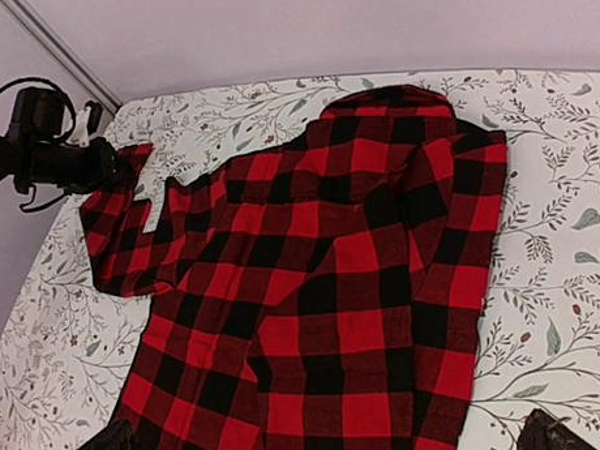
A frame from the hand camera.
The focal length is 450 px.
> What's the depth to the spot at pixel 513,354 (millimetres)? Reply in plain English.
Its depth is about 324mm.
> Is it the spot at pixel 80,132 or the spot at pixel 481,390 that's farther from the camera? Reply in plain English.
My answer is the spot at pixel 80,132.
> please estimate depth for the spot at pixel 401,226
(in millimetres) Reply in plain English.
That's 399mm.
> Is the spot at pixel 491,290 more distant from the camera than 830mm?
No.
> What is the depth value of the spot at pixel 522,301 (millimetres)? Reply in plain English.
It's about 341mm away.
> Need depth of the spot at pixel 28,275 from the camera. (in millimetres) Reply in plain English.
Around 705mm.
